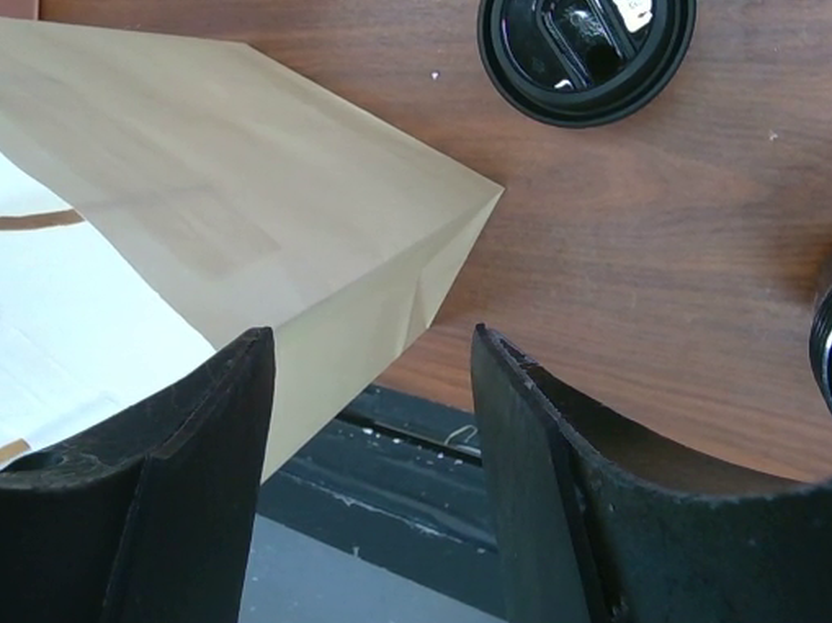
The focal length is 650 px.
For the lidded cup @ <587, 13>, what's the left/right correction for the gripper?
Answer:
right 8.7 centimeters
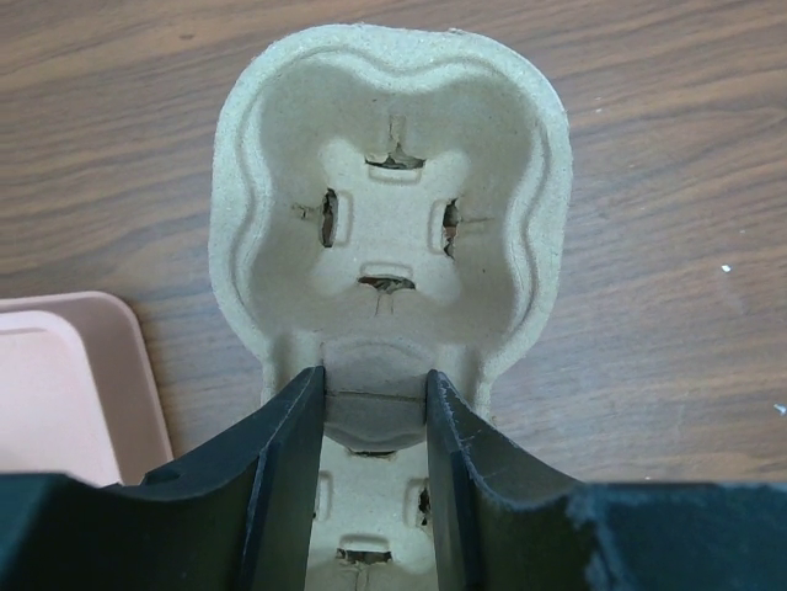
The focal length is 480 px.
For the tan cup carrier @ <394, 208>, what's the left/right correction for the gripper?
Answer:
right 0.6 centimeters
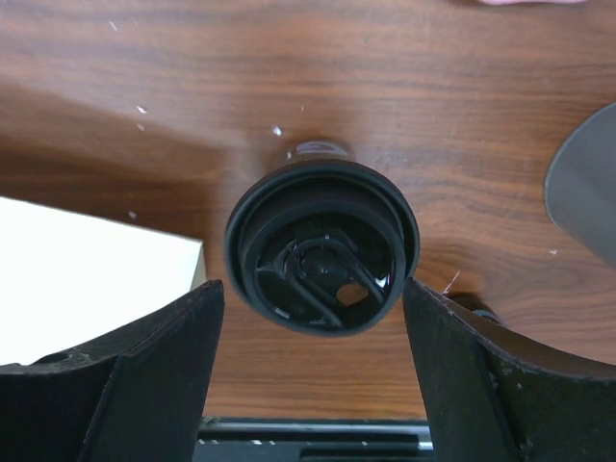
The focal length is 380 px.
For the black lidded takeout coffee cup @ <322, 245>, what's the left/right correction for the gripper?
Answer:
right 0.4 centimeters
